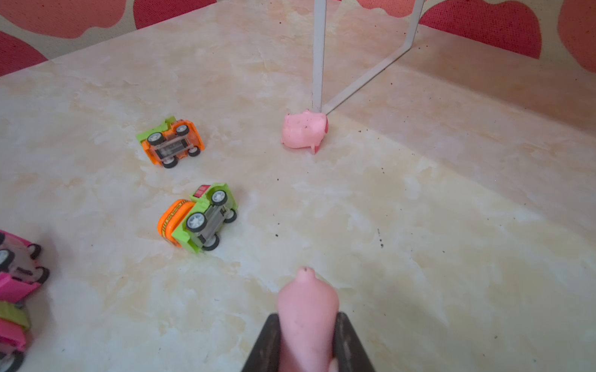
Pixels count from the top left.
Quick one: depth of the surface at (92, 34)?
Answer:
45.4 centimetres
Estimate depth: the held pig at (306, 311).
Answer:
8.7 centimetres
Which lies at the greater depth: the surface at (400, 55) or the surface at (485, 305)?
Answer:
The surface at (400, 55)
